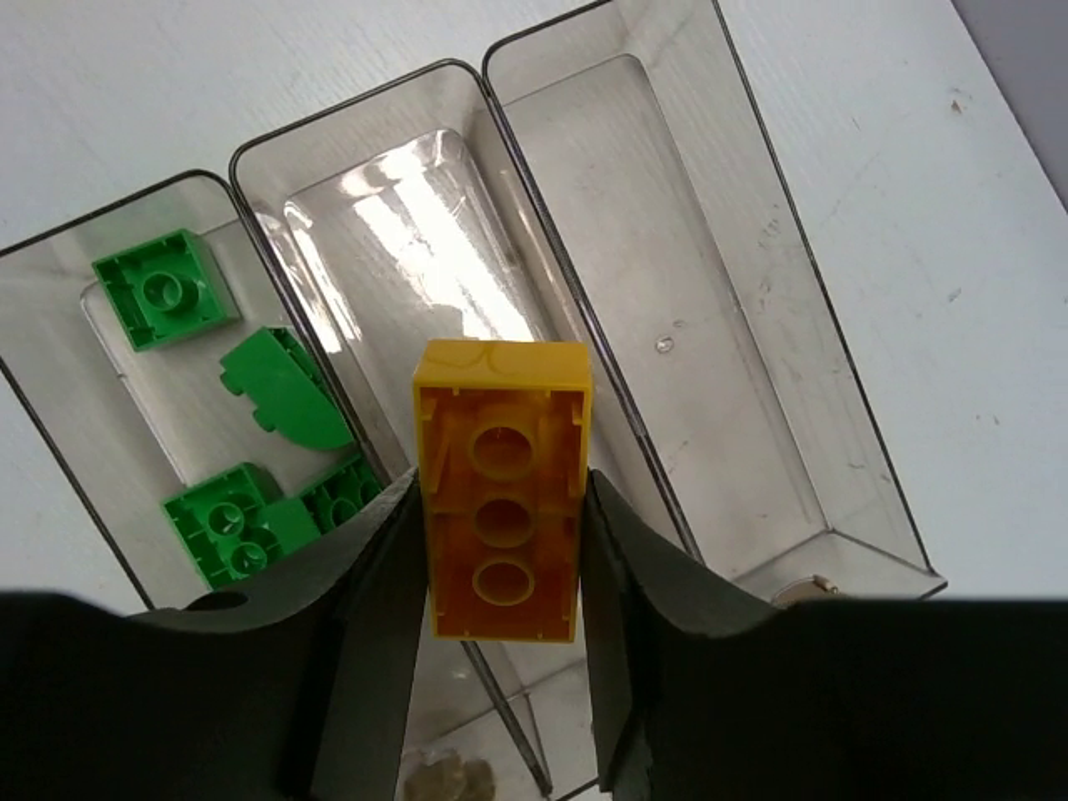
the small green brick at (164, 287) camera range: 0.219 metres
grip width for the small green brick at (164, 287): 0.035 metres
